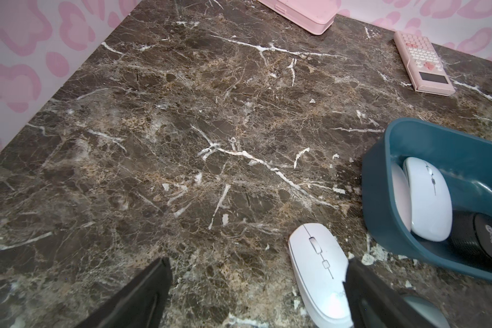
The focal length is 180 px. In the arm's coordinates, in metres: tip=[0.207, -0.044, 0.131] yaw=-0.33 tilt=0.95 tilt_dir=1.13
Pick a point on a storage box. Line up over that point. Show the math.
Storage box: pixel (427, 144)
Where the gripper would land: (240, 265)
Gap right in the picture ≈ 0.258 m
Gap up in the picture ≈ 0.142 m
Picture right, in the arm's axes = (cos(yaw), sin(yaw)) = (cos(-0.33), sin(-0.33)) = (0.946, -0.324)
Picture up, in the arm's axes = (-sin(yaw), cos(yaw)) = (0.324, 0.946)
Move = gap right * picture right + gap up * picture up = 0.258 * (0.946, -0.324) + 0.142 * (0.324, 0.946) = (0.290, 0.051) m
Target = tip + move = (0.207, -0.044) + (0.290, 0.051) = (0.497, 0.007) m
Distance to move = sqrt(0.290^2 + 0.051^2) = 0.294 m
Lined up before moving (within 0.02 m)? 0.294 >= 0.02, so no
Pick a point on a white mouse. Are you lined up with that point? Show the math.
White mouse: pixel (429, 188)
Where the gripper would land: (240, 265)
Gap right in the picture ≈ 0.244 m
Gap up in the picture ≈ 0.083 m
Picture right, in the arm's axes = (cos(yaw), sin(yaw)) = (cos(-0.33), sin(-0.33)) = (0.946, -0.324)
Picture up, in the arm's axes = (-sin(yaw), cos(yaw)) = (0.324, 0.946)
Move = gap right * picture right + gap up * picture up = 0.244 * (0.946, -0.324) + 0.083 * (0.324, 0.946) = (0.258, -0.001) m
Target = tip + move = (0.207, -0.044) + (0.258, -0.001) = (0.465, -0.045) m
Distance to move = sqrt(0.258^2 + (-0.001)^2) = 0.258 m
Lined up (within 0.02 m)? 0.258 >= 0.02, so no
